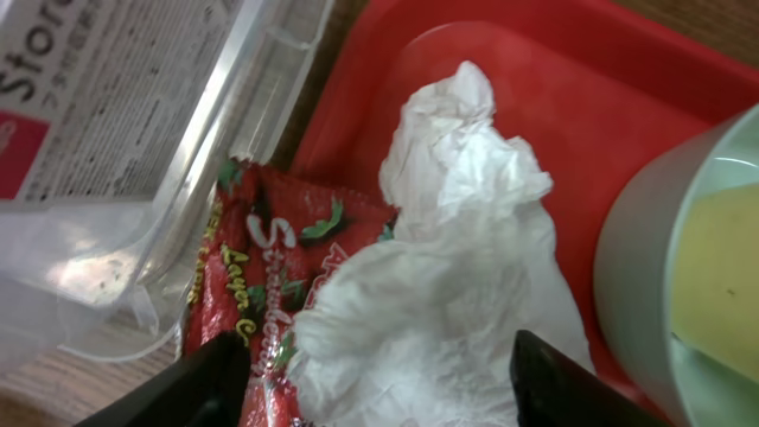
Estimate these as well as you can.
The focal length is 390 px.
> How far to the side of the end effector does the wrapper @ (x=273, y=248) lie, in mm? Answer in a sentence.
The lateral offset of the wrapper @ (x=273, y=248) from the gripper fingertips is 30 mm left.
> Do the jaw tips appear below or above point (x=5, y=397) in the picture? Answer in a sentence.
The jaw tips appear above point (x=5, y=397) in the picture.
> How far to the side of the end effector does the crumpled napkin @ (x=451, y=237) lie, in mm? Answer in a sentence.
The lateral offset of the crumpled napkin @ (x=451, y=237) from the gripper fingertips is 20 mm right.
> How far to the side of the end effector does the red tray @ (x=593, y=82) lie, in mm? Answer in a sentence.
The lateral offset of the red tray @ (x=593, y=82) from the gripper fingertips is 80 mm right.
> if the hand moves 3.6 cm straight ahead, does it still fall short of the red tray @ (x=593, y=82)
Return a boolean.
true
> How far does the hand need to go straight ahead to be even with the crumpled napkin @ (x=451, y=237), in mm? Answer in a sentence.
The remaining forward travel before the fingers are even with the crumpled napkin @ (x=451, y=237) is 21 mm.
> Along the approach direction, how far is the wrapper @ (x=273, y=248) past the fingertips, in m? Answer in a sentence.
The fingertips would draw even with the wrapper @ (x=273, y=248) after a forward move of 0.024 m.
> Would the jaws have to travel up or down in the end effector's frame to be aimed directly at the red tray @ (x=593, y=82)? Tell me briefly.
Move the gripper up.
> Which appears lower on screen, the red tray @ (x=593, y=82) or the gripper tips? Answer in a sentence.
In the 2D image, the gripper tips appear lower than the red tray @ (x=593, y=82).
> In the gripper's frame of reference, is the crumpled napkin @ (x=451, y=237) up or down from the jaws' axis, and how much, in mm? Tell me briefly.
The gripper should go 20 mm up.
